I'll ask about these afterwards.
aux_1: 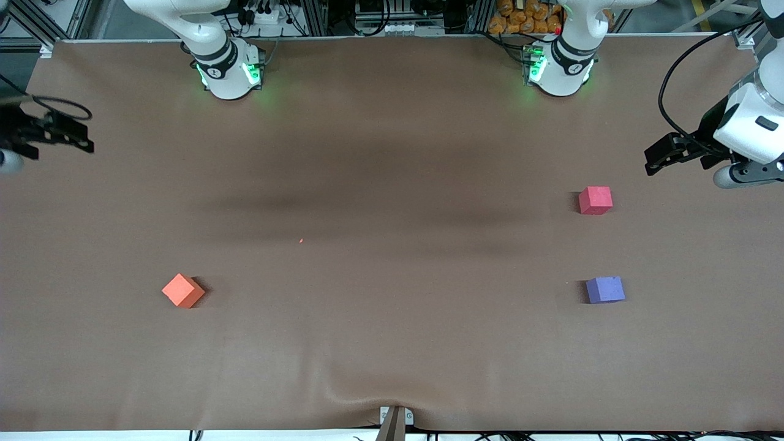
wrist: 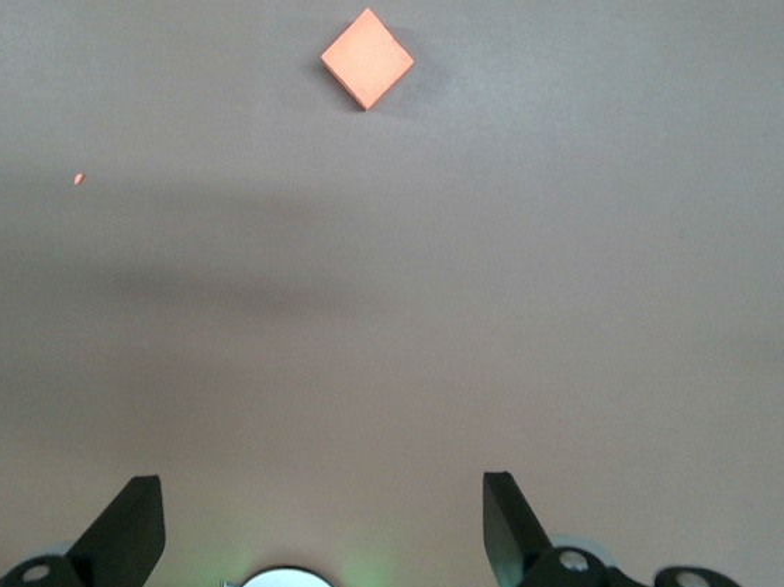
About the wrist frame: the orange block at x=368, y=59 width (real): 0.065 m.
